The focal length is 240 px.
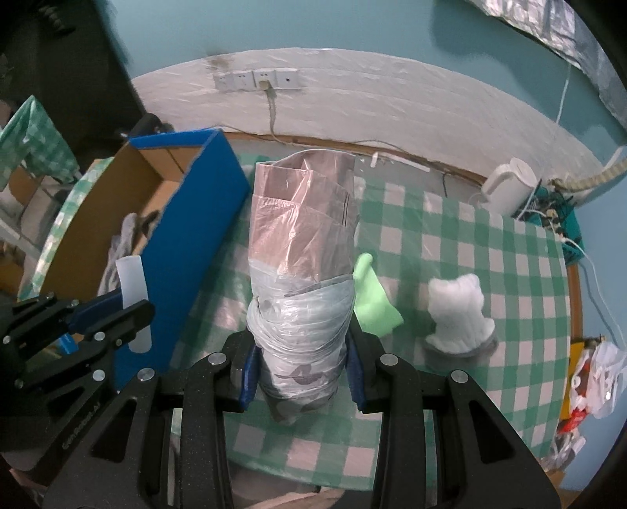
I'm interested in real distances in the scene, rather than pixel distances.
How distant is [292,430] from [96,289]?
0.380m

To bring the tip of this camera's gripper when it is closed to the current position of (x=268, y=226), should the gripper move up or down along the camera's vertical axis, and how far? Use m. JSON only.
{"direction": "up", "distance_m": 0.046}

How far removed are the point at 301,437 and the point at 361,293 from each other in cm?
18.3

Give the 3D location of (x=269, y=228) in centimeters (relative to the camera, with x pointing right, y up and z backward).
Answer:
(-1.1, 0.8, -8.0)

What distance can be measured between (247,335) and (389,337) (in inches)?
8.62

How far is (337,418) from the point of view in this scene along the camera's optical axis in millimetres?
218

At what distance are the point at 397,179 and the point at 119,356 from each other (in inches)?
35.72

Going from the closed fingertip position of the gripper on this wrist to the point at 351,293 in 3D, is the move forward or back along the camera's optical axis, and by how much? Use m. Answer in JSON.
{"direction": "back", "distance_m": 0.041}

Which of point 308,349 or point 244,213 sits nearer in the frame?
point 308,349

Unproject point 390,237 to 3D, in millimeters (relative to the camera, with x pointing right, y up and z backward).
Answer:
(116, 21, -307)

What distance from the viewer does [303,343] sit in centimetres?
8.1

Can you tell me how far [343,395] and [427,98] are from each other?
0.807m

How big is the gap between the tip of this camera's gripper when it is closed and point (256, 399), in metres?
0.167

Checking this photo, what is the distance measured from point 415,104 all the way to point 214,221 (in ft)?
2.378

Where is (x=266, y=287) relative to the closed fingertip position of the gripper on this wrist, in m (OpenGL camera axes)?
(-0.014, 0.025, 0.047)

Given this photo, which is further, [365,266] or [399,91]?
[399,91]

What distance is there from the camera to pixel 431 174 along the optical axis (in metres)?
0.801

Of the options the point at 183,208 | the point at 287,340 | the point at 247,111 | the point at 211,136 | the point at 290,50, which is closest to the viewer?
the point at 287,340

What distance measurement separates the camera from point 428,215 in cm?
30.8

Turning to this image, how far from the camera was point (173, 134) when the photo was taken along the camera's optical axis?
10.40 inches

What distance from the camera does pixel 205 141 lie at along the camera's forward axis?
0.856 ft

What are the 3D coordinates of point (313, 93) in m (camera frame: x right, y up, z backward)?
(0.035, 0.549, -0.697)

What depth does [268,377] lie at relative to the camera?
0.086 meters

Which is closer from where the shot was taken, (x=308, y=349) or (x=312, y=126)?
(x=308, y=349)

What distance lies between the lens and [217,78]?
69.7 centimetres

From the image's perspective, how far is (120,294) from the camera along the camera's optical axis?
126 millimetres

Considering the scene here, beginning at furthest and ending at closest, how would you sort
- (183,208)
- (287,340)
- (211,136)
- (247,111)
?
1. (247,111)
2. (211,136)
3. (183,208)
4. (287,340)
